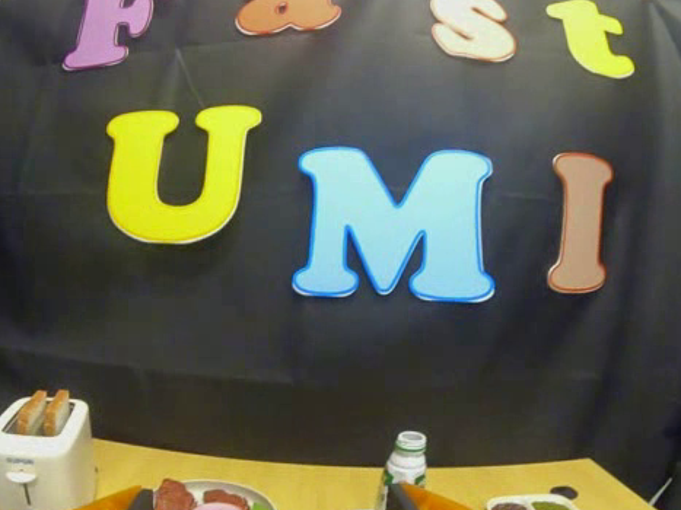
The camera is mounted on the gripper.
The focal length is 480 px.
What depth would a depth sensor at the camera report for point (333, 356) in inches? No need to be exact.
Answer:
33 in
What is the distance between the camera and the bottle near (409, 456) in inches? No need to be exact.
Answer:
21 in
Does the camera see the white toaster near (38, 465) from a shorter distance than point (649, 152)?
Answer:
Yes
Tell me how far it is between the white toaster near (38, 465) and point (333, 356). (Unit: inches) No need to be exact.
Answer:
21 in
